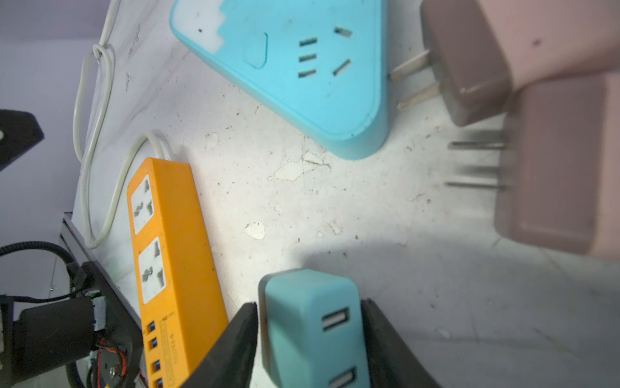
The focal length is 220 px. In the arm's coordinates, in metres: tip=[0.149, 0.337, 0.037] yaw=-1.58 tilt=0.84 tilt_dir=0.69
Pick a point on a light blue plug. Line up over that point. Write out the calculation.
Light blue plug: at (313, 344)
Where the gripper would land: (303, 312)
Offset right in the picture: about 0.017 m
Offset up in the picture: about 0.000 m
Picture right, in the arm's axes = (cos(yaw), sin(yaw)) = (cos(-1.58), sin(-1.58)) = (-0.009, -1.000)
Picture up, in the arm's axes = (-sin(yaw), cos(yaw)) = (1.000, -0.009)
Move = offset right * picture right + offset up * picture up = 0.017 * (-0.009, -1.000) + 0.000 * (1.000, -0.009) = (0.000, -0.017) m
Target = tip + move = (0.149, 0.337) + (0.000, -0.017) = (0.149, 0.320) m
Length of the move = sqrt(0.000^2 + (-0.017)^2) = 0.017 m
Lined up already (within 0.02 m)? 0.017 < 0.02, so yes
